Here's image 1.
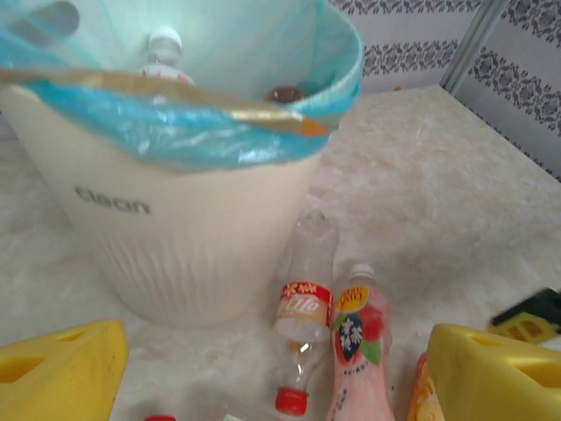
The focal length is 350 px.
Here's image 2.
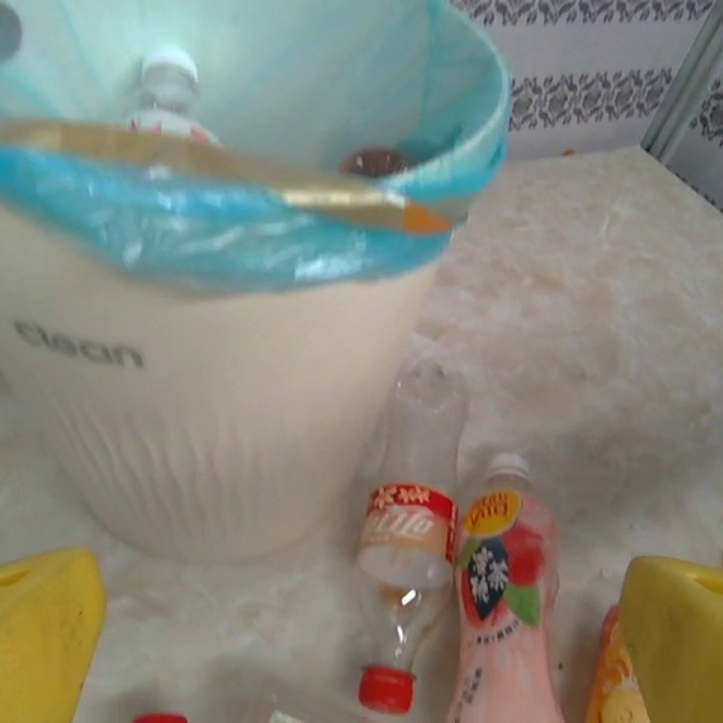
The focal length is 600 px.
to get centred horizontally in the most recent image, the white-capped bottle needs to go right.
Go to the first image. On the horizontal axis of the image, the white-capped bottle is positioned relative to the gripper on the left.
